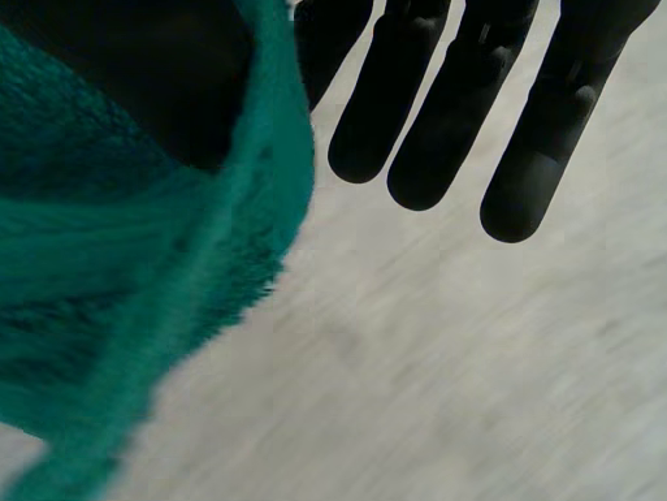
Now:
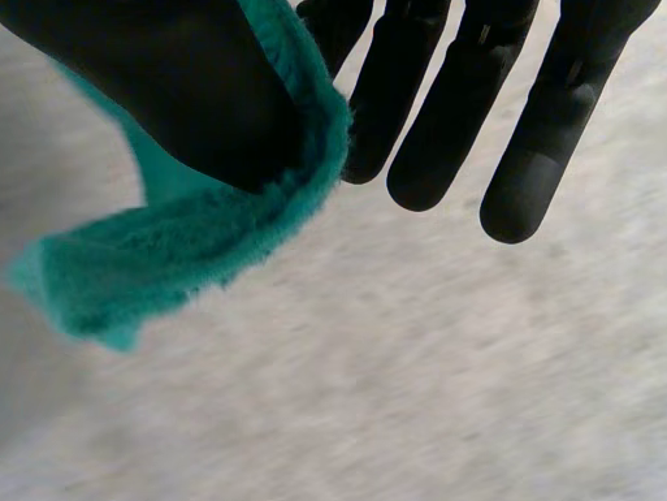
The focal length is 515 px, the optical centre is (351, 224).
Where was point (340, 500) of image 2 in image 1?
out of view
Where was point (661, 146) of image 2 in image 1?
[568, 305]
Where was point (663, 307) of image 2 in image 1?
[600, 474]
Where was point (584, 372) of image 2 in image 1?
out of view
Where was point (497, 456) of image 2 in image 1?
out of view
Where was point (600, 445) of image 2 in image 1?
out of view
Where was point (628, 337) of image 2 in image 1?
out of view
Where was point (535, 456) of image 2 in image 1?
out of view
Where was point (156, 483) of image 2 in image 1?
out of view
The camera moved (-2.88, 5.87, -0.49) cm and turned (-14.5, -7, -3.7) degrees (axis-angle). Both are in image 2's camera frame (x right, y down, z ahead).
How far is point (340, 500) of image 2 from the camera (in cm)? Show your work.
In image 1: out of view, so can't triangulate
Depth by eye ≈ 53.0 cm
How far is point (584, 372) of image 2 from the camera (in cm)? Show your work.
In image 1: out of view, so can't triangulate
Depth by eye ≈ 59.1 cm
